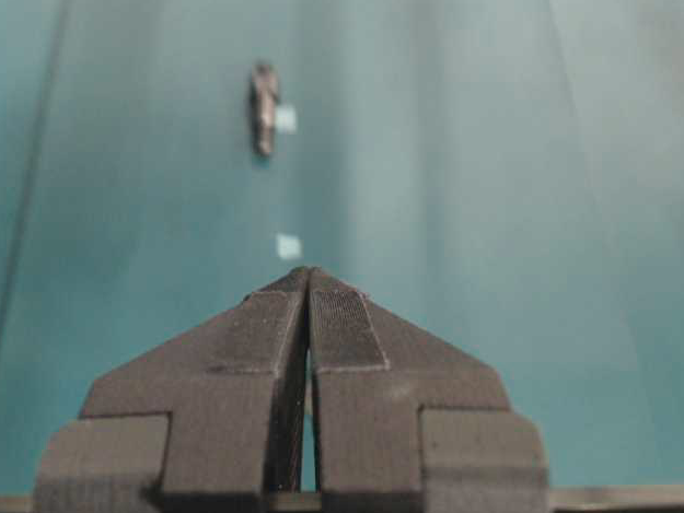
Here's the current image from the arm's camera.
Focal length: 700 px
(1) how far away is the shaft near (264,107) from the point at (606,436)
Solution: That's roughly 22.8 centimetres.
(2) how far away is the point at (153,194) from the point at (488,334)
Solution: That's roughly 17.6 centimetres.
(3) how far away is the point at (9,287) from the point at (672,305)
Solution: That's roughly 31.7 centimetres.
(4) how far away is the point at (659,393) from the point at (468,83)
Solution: That's roughly 18.8 centimetres.
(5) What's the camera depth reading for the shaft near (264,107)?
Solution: Roughly 35.7 centimetres.
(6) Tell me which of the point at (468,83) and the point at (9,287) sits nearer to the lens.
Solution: Going with the point at (9,287).
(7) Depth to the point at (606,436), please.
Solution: Approximately 31.7 centimetres.
